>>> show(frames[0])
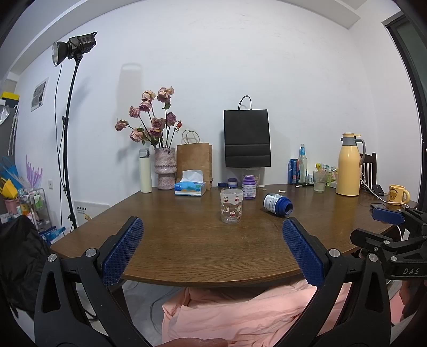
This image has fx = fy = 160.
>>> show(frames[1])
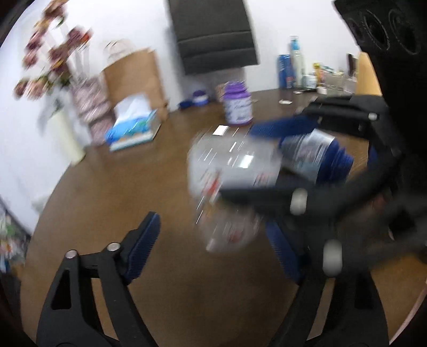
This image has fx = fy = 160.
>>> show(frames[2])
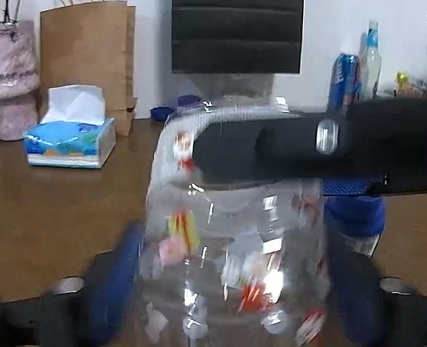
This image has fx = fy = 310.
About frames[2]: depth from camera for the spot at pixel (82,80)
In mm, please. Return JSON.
{"estimate_mm": 542}

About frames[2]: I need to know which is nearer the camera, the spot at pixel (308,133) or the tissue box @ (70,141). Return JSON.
{"estimate": "spot at pixel (308,133)"}

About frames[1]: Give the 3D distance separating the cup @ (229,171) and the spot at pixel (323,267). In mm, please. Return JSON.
{"estimate_mm": 82}

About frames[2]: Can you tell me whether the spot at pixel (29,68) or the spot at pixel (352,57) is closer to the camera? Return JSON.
{"estimate": "spot at pixel (29,68)"}

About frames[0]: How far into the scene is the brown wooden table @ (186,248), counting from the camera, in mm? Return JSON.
{"estimate_mm": 323}

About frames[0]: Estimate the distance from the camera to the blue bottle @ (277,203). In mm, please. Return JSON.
{"estimate_mm": 461}

